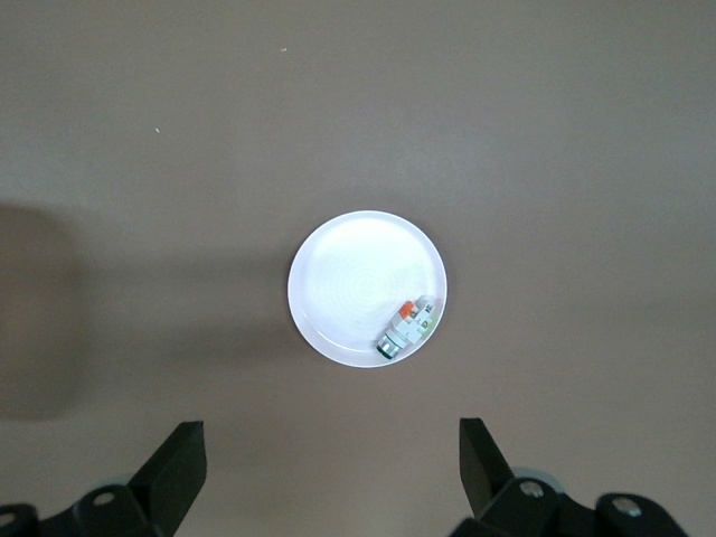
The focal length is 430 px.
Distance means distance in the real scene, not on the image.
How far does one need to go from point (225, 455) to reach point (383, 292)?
285mm

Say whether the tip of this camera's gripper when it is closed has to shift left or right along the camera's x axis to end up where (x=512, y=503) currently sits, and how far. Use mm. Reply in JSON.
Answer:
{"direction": "right", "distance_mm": 46}

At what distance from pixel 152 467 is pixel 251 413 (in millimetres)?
439

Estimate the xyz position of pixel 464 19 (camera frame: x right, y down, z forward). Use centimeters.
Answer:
(11.7, -28.1, 48.2)

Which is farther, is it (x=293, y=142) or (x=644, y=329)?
(x=644, y=329)

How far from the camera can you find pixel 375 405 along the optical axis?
0.540 m

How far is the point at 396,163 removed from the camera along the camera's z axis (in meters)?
0.500

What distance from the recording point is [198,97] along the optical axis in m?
0.479

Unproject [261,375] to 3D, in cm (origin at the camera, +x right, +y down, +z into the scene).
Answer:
(-12.1, 12.8, 52.7)

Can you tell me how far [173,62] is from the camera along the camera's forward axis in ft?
1.550

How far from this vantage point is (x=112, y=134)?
48.0 centimetres

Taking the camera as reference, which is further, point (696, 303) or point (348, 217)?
point (696, 303)

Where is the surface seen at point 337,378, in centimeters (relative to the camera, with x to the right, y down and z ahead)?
(-2.9, 13.3, 53.2)

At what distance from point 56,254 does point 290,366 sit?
0.299 meters

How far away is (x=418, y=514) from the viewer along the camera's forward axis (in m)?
0.564

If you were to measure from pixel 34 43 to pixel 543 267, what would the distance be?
0.626 m

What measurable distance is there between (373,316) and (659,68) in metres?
0.442

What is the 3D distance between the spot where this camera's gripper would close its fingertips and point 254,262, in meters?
0.369

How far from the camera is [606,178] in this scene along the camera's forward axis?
1.689 ft

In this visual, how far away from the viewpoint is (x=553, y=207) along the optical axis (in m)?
0.516

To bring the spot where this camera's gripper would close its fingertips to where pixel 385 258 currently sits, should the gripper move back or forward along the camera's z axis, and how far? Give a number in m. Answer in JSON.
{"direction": "forward", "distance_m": 0.348}

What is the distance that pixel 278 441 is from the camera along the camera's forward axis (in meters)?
0.540

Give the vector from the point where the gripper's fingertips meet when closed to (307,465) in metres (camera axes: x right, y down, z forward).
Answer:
(-0.057, 0.188, 0.382)

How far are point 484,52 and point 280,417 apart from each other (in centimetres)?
49.6

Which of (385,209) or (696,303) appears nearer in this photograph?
(385,209)
